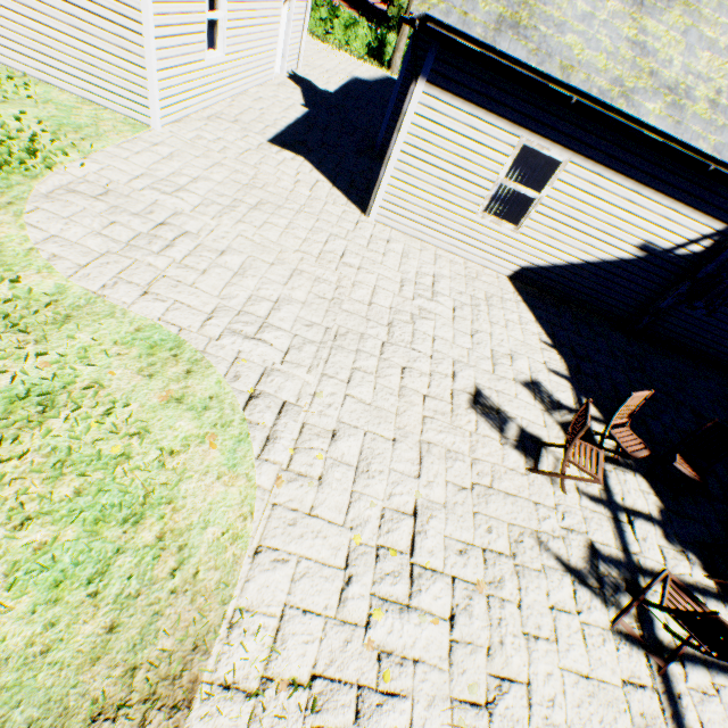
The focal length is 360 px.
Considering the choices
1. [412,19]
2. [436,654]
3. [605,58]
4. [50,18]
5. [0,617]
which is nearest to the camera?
[0,617]

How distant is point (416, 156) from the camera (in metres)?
7.18

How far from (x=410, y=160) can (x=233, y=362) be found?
548 cm

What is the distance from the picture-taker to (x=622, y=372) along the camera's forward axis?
296 inches

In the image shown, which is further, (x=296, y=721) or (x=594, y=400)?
(x=594, y=400)

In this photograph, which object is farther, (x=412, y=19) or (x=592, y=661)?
(x=412, y=19)

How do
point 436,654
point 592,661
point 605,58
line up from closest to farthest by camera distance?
1. point 436,654
2. point 592,661
3. point 605,58

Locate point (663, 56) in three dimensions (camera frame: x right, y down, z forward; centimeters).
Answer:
(504, -517, 612)

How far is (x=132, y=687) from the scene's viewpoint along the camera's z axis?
2.48m

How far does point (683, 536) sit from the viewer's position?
16.9 ft

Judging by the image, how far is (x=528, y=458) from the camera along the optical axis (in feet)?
16.8

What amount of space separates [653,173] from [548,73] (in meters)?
2.78

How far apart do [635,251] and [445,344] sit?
505 centimetres

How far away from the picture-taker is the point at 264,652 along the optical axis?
2883mm

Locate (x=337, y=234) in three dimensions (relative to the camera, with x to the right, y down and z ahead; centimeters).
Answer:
(-54, -260, 733)

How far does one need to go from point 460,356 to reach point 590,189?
14.4 feet

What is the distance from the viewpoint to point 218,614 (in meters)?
2.94

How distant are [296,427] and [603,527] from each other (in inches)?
166

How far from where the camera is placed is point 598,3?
19.7 ft

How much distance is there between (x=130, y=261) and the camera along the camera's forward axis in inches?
200

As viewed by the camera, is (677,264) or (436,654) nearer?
(436,654)

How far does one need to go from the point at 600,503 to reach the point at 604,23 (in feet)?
25.0

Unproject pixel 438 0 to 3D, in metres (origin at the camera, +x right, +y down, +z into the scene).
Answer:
(1.75, -8.56, 8.57)
